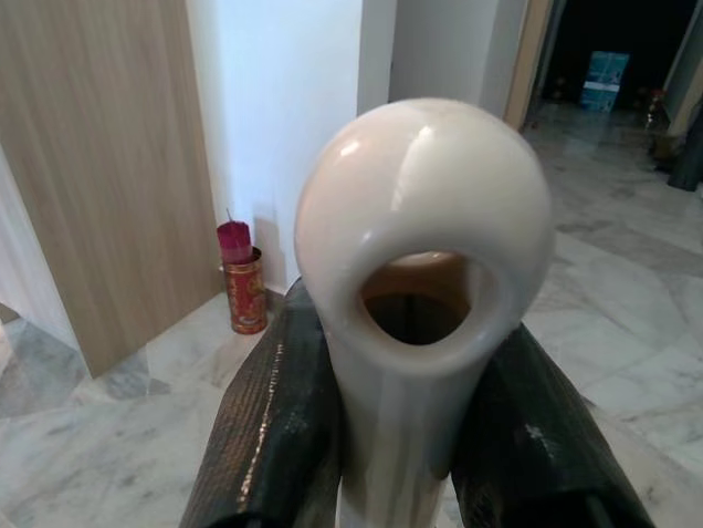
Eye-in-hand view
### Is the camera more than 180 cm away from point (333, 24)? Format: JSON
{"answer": false}

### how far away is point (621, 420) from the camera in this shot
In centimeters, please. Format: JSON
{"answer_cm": 105.2}

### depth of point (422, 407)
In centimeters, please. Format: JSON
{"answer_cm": 6.2}

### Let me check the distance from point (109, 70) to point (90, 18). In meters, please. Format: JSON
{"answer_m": 0.093}

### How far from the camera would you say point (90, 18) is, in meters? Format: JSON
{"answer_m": 0.853}

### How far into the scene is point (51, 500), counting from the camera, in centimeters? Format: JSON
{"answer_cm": 84.0}

